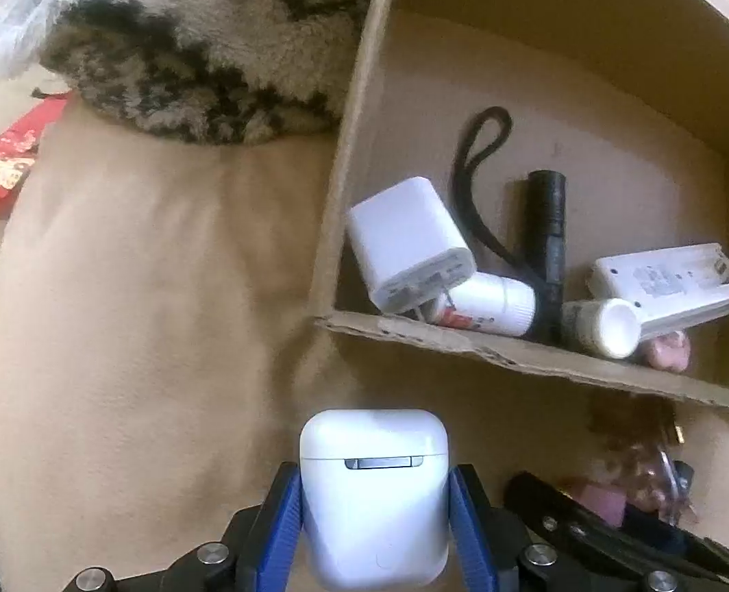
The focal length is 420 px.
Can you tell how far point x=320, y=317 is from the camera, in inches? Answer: Roughly 3.7 inches from the viewpoint.
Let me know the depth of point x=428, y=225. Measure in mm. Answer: 159 millimeters from the camera.
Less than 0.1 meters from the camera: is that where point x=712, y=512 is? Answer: no
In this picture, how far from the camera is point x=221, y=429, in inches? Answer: The depth is 6.2 inches.
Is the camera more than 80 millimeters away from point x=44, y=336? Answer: yes
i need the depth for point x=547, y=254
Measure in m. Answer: It's 0.187 meters away.
